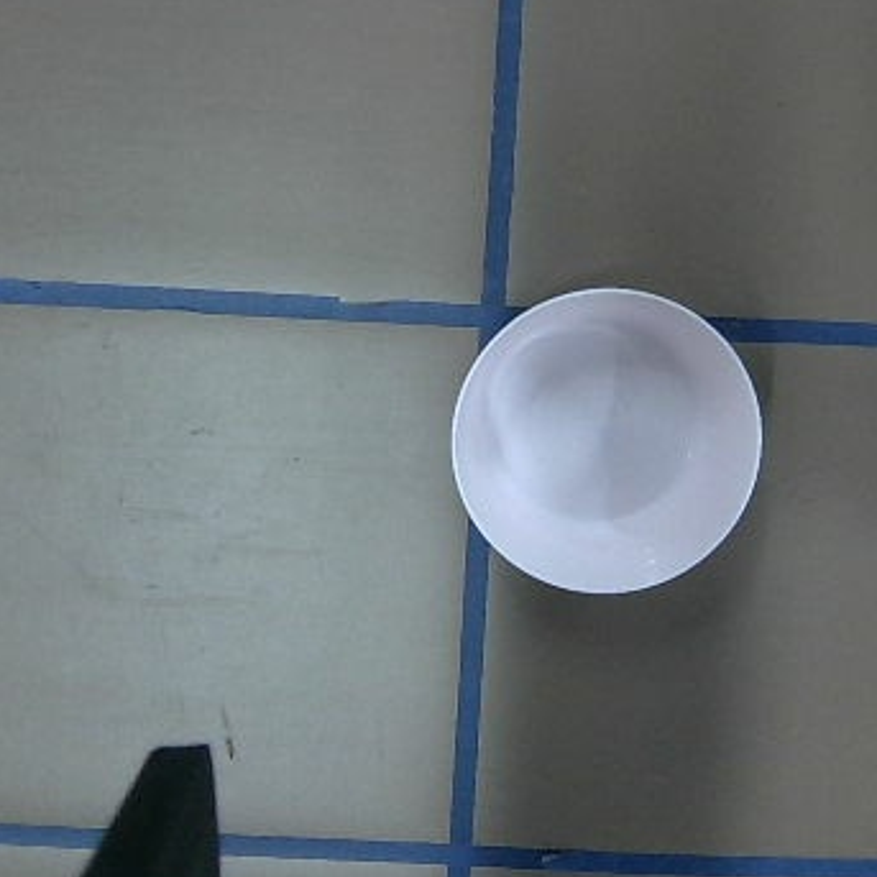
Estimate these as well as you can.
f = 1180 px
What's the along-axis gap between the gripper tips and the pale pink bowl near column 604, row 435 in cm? About 33.8 centimetres.
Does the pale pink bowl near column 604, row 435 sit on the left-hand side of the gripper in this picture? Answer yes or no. No.
